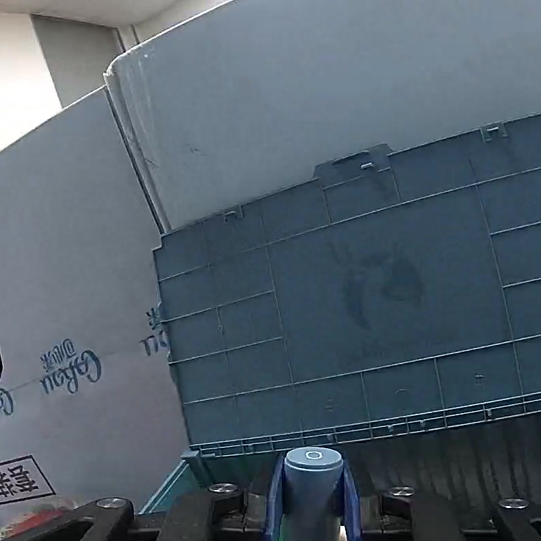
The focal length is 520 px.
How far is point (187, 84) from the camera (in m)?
0.20
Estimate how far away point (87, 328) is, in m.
0.28
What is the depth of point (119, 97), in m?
0.21
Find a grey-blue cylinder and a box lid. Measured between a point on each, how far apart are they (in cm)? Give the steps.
Grey-blue cylinder: pixel (313, 471), depth: about 11.4 cm
Box lid: pixel (481, 275), depth: about 17.1 cm
Difference across the image: about 7.9 cm
Depth difference = 17.1 - 11.4 = 5.7 cm
Total distance = sqrt(difference across the image^2 + depth difference^2) = sqrt(7.9^2 + 5.7^2) = 9.7 cm
